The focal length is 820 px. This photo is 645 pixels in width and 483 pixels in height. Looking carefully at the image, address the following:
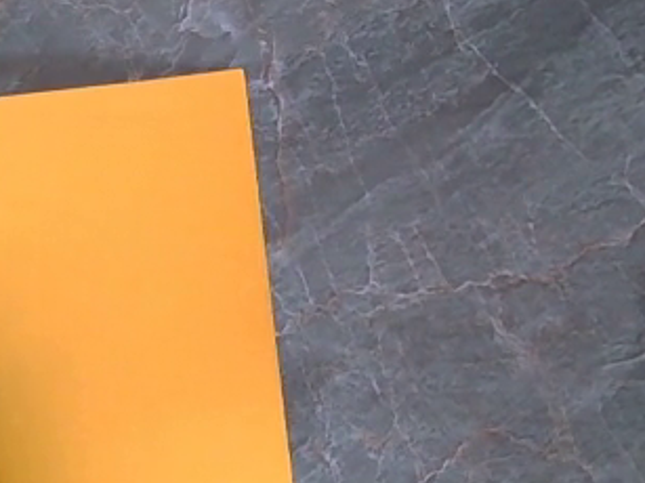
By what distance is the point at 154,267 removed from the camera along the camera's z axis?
181mm

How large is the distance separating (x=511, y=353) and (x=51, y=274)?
0.11 m

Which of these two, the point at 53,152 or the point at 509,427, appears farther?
the point at 53,152

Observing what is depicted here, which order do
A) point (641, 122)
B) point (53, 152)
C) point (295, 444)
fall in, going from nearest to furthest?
point (641, 122) < point (295, 444) < point (53, 152)

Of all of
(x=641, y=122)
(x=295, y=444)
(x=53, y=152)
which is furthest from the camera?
(x=53, y=152)

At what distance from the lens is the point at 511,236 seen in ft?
0.49

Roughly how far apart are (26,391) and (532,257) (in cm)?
12.1

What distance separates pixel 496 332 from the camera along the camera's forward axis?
14.9 centimetres

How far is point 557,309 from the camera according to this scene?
144 millimetres

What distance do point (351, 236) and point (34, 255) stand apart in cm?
8.0

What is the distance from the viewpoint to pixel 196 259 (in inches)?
6.97

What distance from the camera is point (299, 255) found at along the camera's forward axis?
0.549 ft

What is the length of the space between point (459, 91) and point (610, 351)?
0.06 m

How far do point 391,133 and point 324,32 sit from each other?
2.5cm

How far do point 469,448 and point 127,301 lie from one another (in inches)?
3.25

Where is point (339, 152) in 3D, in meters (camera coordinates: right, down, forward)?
(0.003, -0.017, 0.165)

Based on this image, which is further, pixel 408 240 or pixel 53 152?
pixel 53 152

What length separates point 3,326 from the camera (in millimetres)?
197

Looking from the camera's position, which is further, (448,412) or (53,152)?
(53,152)

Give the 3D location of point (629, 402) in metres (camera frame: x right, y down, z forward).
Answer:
(0.053, 0.028, 0.138)

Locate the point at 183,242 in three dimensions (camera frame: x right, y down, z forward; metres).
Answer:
(-0.030, 0.001, 0.179)

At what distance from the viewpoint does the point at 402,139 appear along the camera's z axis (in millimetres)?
159

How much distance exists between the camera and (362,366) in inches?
6.29
